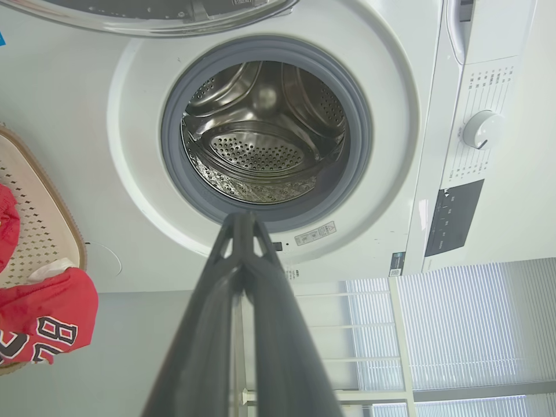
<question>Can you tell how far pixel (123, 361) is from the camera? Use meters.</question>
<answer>0.785</answer>
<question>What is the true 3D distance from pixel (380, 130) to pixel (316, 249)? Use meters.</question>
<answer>0.261</answer>
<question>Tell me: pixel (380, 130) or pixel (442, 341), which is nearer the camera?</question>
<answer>pixel (380, 130)</answer>
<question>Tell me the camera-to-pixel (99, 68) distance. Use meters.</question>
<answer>0.375</answer>
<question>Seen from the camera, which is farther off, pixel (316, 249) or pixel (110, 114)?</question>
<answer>pixel (316, 249)</answer>
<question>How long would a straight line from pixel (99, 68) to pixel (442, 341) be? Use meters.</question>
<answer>2.254</answer>
